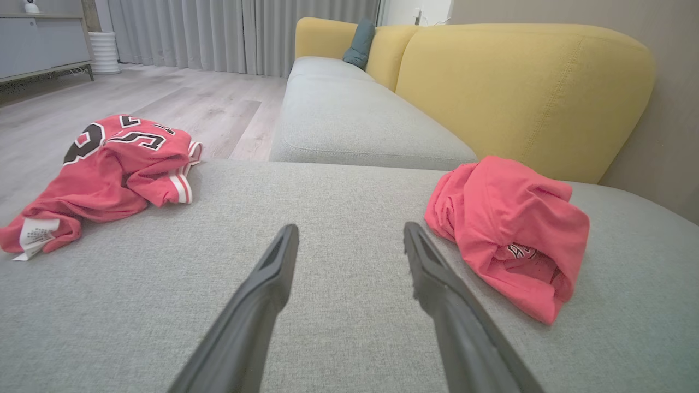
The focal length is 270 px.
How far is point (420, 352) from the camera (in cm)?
19.7
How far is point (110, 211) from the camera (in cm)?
27.1
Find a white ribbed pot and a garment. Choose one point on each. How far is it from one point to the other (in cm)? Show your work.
White ribbed pot: pixel (102, 40), depth ≈ 232.4 cm
Garment: pixel (501, 210), depth ≈ 24.8 cm
Offset in the image plane ≈ 288.5 cm
Depth offset = 232.4 - 24.8 = 207.6 cm
Distance = sqrt(offset in the image plane^2 + depth offset^2) = sqrt(288.5^2 + 207.6^2) = 355.4 cm
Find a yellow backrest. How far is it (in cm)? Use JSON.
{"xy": [537, 89], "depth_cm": 60.9}
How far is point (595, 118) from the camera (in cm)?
59.9
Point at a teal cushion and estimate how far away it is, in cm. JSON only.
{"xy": [355, 56], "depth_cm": 221.6}
